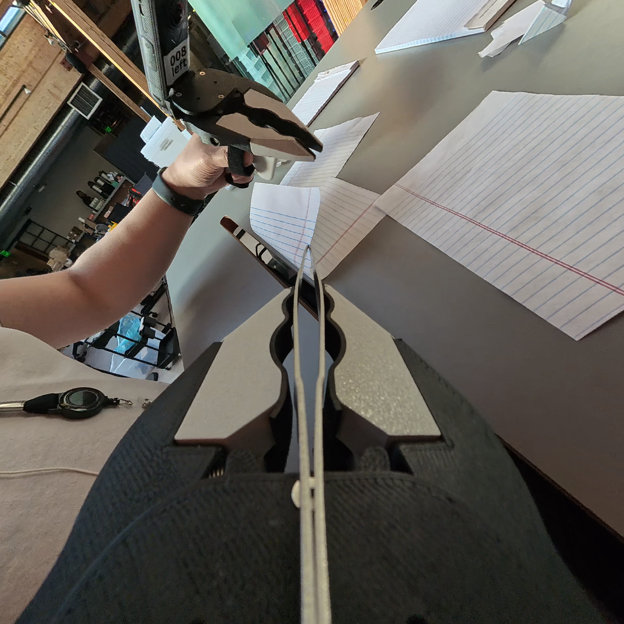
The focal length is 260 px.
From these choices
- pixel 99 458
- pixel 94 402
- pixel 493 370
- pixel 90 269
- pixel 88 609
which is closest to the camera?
pixel 88 609

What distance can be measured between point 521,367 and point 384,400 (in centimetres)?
9.2

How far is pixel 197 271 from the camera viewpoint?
1.445 ft

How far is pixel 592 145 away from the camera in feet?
0.488

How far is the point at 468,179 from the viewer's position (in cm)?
19.0

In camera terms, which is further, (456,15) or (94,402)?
(456,15)

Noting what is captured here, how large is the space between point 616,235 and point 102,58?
25.964 feet

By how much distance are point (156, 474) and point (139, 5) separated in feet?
1.089

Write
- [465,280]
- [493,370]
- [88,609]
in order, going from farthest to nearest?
[465,280], [493,370], [88,609]

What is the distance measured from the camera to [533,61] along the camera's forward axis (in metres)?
0.203

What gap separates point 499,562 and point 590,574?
0.299 ft

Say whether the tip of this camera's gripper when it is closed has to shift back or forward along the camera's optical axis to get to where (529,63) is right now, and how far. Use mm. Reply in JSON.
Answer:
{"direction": "forward", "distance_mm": 51}

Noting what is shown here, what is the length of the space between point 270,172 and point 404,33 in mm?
292

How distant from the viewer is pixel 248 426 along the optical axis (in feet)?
0.218

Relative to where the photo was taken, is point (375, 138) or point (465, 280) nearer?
point (465, 280)

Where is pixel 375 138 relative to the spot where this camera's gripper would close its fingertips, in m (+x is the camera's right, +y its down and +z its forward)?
(0.072, -0.180, 0.139)

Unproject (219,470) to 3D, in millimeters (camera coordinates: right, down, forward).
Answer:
(-22, 37, 62)

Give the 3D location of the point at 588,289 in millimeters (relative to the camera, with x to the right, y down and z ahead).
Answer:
(127, -10, 121)

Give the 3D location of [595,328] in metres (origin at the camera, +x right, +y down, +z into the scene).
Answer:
(0.123, 0.007, 0.113)

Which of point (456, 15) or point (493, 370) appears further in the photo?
point (456, 15)

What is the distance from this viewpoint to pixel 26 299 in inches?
12.49

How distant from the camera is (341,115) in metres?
0.376

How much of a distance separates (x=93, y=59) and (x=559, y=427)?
26.004ft

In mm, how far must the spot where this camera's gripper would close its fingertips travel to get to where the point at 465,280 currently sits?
94

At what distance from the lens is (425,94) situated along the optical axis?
0.272 m

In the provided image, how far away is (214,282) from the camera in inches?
14.89

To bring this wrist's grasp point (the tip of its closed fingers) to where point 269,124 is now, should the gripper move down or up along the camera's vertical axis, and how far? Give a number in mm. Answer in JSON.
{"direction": "up", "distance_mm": 188}
